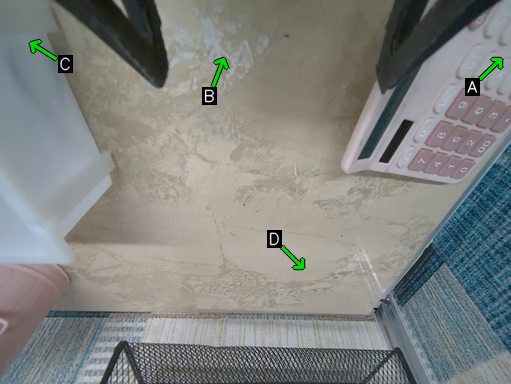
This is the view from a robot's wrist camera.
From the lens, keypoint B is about 15.4cm away.
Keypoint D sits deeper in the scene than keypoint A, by 16.1cm.
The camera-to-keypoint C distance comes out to 14.4cm.
